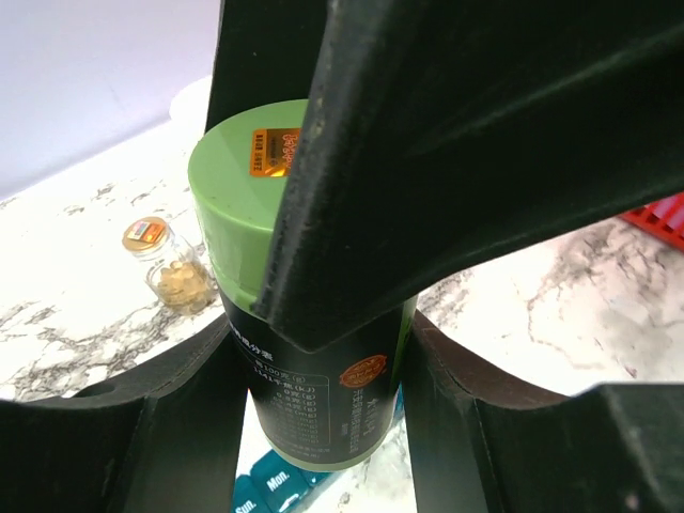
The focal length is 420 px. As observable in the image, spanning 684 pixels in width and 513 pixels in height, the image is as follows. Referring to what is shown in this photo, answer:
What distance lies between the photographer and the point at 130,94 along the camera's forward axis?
55.2 cm

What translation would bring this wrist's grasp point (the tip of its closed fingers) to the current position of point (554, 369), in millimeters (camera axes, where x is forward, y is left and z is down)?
(184, -174, 68)

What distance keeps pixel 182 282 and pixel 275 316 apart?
12.88 inches

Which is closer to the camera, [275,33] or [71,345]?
[275,33]

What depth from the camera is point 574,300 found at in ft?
1.202

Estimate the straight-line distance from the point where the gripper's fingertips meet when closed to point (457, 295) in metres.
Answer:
0.257

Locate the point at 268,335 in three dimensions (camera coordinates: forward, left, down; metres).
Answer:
(0.088, 0.016, 0.015)

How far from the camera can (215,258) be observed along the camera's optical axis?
3.18 inches

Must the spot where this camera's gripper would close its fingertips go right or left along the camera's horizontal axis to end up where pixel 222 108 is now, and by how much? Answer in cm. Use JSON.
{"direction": "left", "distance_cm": 2.2}

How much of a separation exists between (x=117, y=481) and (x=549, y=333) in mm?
357

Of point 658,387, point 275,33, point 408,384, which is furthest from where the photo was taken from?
point 408,384

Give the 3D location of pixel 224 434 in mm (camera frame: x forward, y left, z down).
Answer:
(107, 31, 44)

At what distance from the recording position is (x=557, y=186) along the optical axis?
0.055m

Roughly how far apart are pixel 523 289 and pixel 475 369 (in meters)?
0.320

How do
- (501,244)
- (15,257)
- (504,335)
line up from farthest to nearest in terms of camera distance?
(15,257)
(504,335)
(501,244)

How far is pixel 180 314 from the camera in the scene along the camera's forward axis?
401mm

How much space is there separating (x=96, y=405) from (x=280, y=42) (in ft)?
0.258

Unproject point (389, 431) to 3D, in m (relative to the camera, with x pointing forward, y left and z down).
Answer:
(0.320, -0.034, 0.130)

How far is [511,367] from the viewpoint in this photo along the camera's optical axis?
33.8 cm

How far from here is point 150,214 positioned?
488 millimetres

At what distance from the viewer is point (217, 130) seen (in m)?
0.087

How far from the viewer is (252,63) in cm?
9.2

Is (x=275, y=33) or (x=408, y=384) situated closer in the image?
(x=275, y=33)

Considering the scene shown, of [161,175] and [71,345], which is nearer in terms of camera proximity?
[71,345]

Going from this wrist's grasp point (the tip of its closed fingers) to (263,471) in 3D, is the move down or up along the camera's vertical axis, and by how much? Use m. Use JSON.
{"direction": "down", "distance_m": 0.128}

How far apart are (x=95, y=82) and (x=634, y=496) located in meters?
0.639

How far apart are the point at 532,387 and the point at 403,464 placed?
10.24 inches
